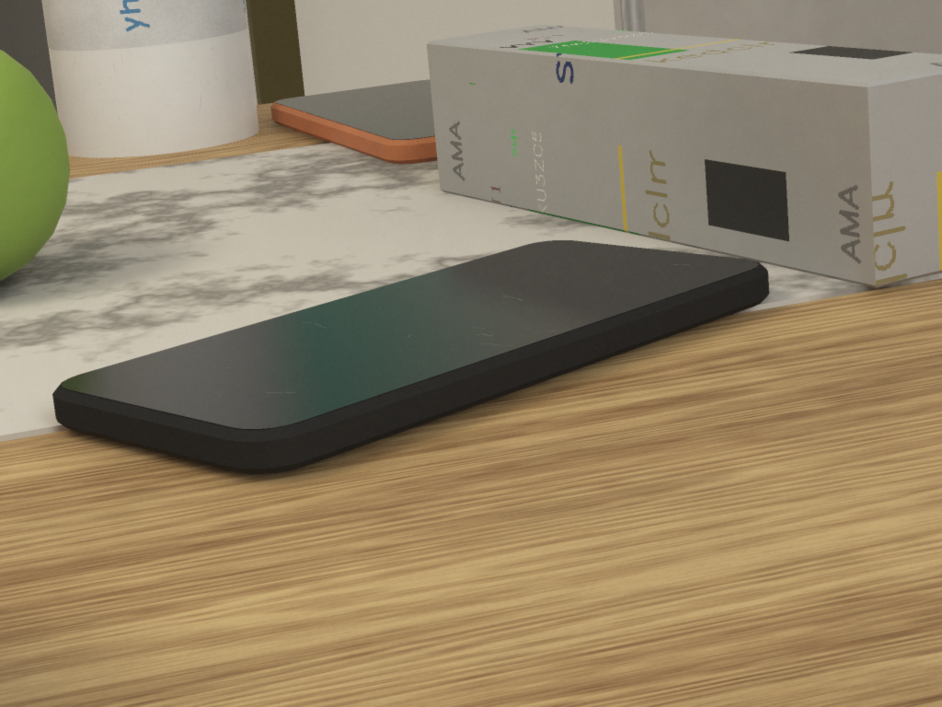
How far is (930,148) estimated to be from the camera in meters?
0.46

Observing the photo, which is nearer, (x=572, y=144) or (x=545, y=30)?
(x=572, y=144)

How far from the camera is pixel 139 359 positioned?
0.43 metres

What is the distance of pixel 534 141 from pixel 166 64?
0.762ft

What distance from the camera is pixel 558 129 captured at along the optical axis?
1.860ft

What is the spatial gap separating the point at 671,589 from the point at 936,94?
19.9cm

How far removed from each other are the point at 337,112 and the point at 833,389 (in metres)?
0.41

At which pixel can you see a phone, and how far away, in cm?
(402,353), 41.2 cm

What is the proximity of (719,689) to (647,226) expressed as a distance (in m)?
0.28

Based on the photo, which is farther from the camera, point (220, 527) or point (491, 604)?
point (220, 527)

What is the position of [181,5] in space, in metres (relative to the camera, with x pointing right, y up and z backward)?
(-0.106, 0.127, -0.765)

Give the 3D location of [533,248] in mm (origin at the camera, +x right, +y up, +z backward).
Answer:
(15, 25, -500)

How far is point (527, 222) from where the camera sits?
576 millimetres

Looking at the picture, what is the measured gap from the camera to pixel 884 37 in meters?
5.20

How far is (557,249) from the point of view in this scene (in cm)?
49.5

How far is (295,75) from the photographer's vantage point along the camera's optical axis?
358.9 cm

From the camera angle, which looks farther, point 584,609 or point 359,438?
point 359,438

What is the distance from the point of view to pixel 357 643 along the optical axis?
29.2 cm
